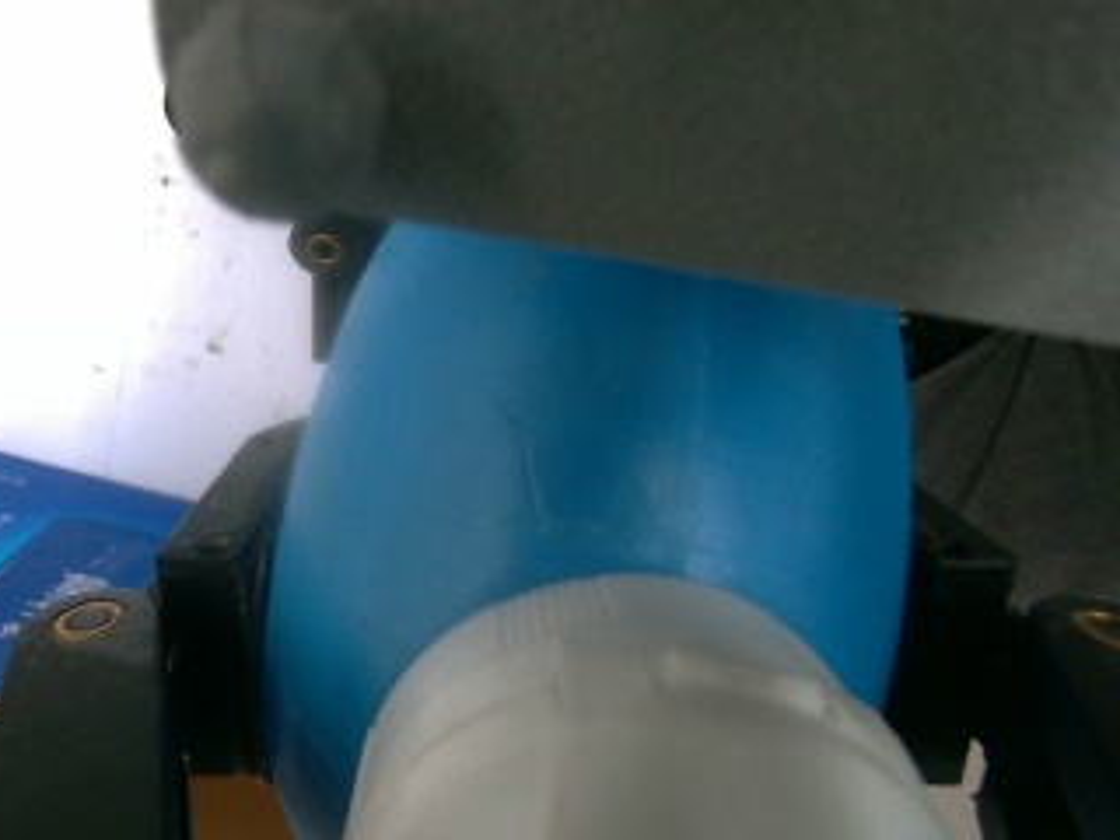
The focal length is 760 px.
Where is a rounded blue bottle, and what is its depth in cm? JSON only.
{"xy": [593, 414], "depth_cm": 6.9}
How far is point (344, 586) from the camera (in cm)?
7.2
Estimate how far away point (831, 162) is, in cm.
4.4
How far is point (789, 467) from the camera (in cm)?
7.1
